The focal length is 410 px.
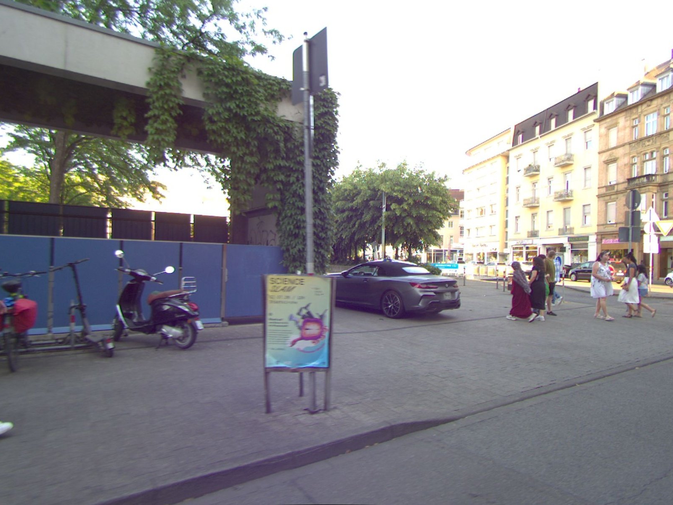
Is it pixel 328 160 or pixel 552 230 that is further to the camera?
pixel 552 230

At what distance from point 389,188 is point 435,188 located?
8.57ft

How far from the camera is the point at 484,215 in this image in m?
66.1

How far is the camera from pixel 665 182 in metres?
36.6

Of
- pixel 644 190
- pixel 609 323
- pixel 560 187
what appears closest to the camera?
pixel 609 323

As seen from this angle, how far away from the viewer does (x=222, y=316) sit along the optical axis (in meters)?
9.16

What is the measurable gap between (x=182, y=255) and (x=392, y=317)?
16.9 ft

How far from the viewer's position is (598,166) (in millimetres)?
43974

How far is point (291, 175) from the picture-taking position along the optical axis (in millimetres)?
8711

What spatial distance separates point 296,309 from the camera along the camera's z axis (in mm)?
3920

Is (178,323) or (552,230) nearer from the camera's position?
(178,323)

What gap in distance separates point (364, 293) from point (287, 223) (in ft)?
11.4

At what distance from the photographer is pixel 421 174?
1014 inches

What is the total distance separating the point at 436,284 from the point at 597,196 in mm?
42445

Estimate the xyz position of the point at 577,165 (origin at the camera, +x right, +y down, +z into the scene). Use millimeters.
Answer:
(26886, -9380, 46895)

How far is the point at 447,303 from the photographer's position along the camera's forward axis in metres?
10.2

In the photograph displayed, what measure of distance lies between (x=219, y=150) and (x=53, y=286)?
3669 millimetres

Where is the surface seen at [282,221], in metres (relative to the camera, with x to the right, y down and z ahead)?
(-1.16, -0.62, 8.80)

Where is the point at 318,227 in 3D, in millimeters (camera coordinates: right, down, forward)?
(-410, -519, 9083)

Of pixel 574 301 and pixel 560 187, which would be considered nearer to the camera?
pixel 574 301

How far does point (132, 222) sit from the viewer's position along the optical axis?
10.7 m

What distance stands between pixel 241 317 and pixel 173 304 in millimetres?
3209

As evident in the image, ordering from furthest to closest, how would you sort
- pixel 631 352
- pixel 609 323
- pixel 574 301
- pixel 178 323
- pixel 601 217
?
pixel 601 217
pixel 574 301
pixel 609 323
pixel 631 352
pixel 178 323
